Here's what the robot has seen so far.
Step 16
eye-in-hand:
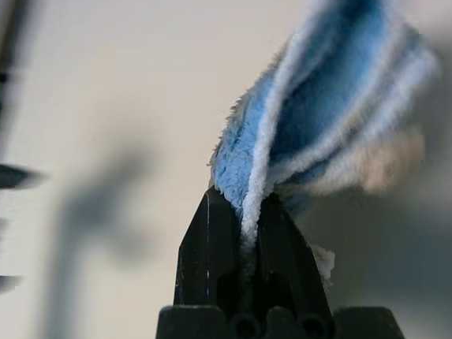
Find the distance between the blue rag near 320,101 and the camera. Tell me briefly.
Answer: 4.4 in from the camera.
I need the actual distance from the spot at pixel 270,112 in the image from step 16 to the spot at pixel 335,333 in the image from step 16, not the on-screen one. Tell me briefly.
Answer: The distance is about 2.6 in.
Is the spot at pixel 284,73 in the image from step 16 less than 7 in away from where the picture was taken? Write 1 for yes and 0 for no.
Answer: 1
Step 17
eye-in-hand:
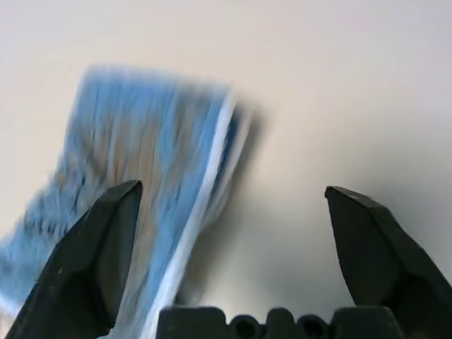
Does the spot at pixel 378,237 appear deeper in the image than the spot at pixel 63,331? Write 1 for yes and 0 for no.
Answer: 1
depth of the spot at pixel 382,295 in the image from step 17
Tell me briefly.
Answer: Roughly 3.3 in from the viewpoint.
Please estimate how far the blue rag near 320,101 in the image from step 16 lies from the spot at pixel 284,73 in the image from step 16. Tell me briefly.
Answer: My estimate is 0.7 in.
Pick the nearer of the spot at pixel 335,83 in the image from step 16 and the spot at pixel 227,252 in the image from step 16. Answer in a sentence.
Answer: The nearer one is the spot at pixel 227,252 in the image from step 16.
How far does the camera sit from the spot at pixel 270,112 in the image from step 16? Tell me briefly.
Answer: Its depth is about 4.0 in.
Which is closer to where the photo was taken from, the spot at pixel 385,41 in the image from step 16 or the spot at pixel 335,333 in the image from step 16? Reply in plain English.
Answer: Going with the spot at pixel 335,333 in the image from step 16.
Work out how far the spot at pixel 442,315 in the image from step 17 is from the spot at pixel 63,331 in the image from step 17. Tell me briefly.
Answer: ~3.2 in
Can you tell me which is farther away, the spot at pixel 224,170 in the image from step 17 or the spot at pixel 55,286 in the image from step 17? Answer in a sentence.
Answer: I think the spot at pixel 224,170 in the image from step 17.
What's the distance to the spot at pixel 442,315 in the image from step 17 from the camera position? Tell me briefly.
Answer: That's 2.7 in.
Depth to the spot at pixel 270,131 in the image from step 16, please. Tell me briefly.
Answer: It's about 4.0 in away.
